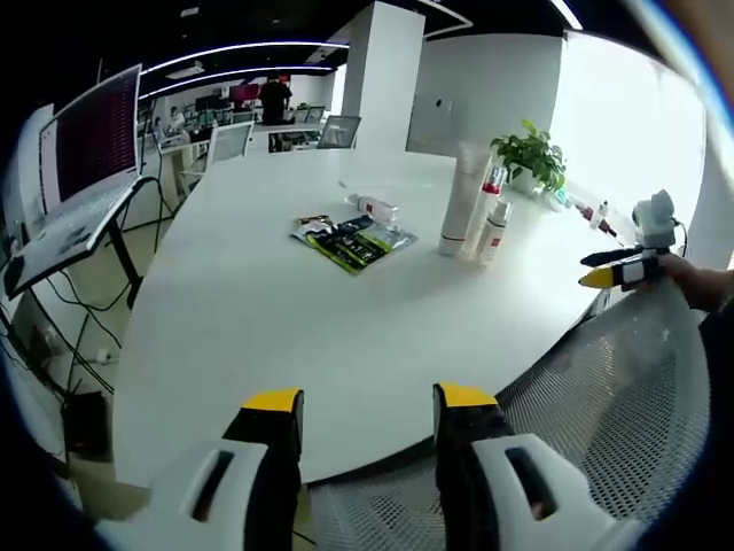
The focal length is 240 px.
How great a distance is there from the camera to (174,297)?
251 mm

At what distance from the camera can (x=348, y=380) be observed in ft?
0.686

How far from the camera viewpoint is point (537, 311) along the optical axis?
307 millimetres

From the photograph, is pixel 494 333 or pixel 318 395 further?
pixel 494 333

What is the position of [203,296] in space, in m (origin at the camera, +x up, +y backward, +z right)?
(-0.028, -0.262, -0.220)

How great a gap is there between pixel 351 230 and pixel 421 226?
0.477ft

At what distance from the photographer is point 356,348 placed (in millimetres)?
238

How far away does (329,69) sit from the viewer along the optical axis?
157.60 inches

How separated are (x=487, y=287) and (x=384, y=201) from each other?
0.323 meters

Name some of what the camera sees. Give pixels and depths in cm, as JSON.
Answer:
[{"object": "white table", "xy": [264, 311], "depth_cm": 26.1}]

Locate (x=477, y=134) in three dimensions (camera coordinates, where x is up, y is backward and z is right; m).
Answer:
(1.801, -2.507, 1.366)

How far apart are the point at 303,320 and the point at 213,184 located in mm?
641

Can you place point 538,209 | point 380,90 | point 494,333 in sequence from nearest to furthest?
point 494,333
point 538,209
point 380,90

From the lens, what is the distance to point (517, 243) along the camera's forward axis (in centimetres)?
47.8

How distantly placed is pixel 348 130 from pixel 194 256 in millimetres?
2079

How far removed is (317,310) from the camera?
273 millimetres

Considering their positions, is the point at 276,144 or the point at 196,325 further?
the point at 276,144

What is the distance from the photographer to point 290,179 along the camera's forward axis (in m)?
0.635
